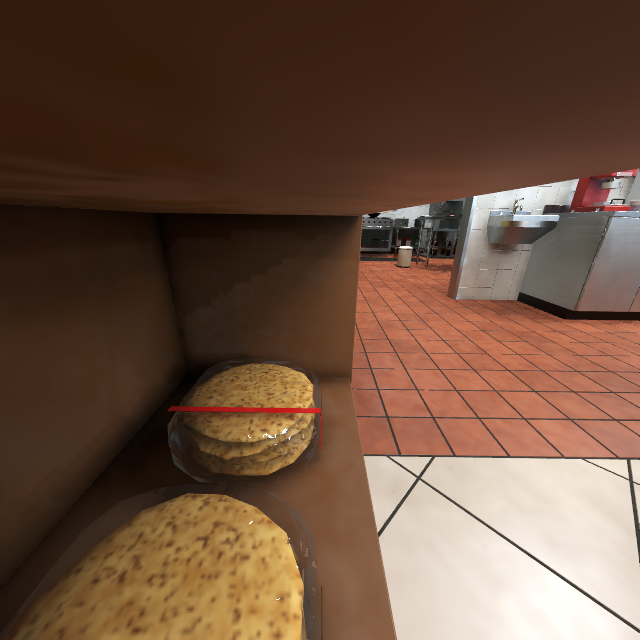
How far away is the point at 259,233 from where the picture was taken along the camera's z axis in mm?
425

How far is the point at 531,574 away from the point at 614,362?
1681 mm

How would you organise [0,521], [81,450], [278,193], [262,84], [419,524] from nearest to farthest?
[262,84] < [278,193] < [0,521] < [81,450] < [419,524]

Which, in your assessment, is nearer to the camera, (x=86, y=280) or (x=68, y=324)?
(x=68, y=324)

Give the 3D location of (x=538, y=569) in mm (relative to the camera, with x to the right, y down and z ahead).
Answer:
(537, 614, 636)

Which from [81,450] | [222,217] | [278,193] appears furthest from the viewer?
[222,217]

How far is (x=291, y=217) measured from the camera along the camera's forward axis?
0.417 m

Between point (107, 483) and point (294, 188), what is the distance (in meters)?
0.404

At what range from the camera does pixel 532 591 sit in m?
0.598

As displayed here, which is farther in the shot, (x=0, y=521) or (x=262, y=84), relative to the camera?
(x=0, y=521)

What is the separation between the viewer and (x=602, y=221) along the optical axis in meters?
2.024

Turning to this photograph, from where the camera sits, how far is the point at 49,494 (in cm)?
25.7

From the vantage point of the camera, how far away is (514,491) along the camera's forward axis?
0.822 m

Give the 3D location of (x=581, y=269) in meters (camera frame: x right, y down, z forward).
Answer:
(2.205, -0.426, 2.182)

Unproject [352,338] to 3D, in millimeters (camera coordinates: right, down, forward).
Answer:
(62, 35, 492)

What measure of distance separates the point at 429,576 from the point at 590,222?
2.832 metres

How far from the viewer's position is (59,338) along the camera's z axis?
265 millimetres

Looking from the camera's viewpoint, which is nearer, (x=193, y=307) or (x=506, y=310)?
(x=193, y=307)

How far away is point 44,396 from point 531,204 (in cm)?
351.0

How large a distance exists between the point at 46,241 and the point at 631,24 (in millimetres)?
373

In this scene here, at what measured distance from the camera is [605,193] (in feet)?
7.513

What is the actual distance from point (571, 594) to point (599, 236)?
2536mm

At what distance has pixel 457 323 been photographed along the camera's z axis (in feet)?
7.225
